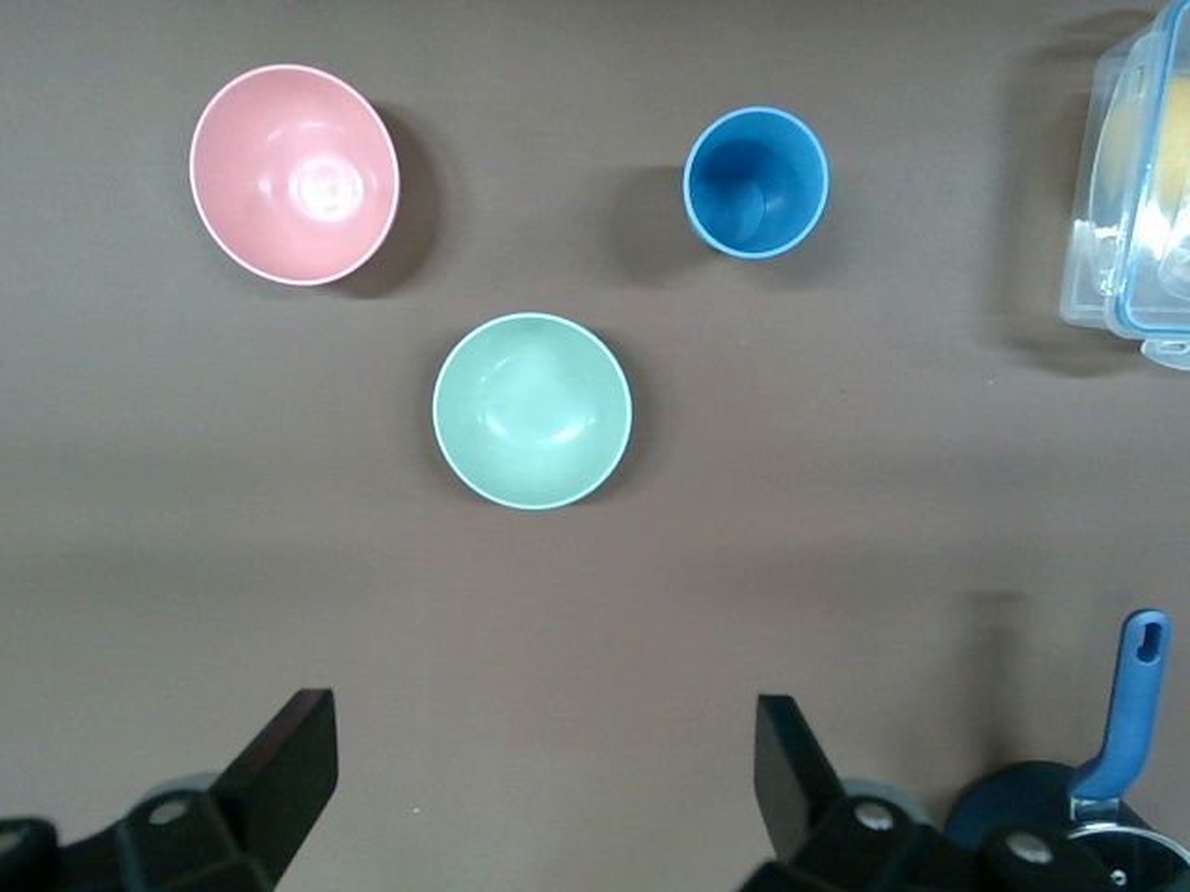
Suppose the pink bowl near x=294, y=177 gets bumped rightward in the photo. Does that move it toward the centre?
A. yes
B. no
A. yes
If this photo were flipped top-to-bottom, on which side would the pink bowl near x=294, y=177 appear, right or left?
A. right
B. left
B. left
